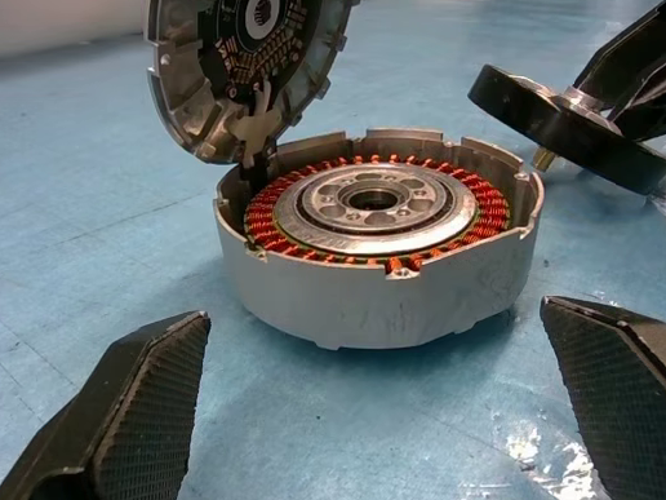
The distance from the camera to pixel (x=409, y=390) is 123mm.
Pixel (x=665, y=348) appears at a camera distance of 73mm.
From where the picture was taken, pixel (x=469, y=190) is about 152mm away.
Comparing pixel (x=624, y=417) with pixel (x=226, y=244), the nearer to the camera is pixel (x=624, y=417).
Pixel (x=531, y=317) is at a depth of 144mm.
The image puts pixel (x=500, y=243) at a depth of 116mm.
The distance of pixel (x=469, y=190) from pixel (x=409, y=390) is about 63mm.
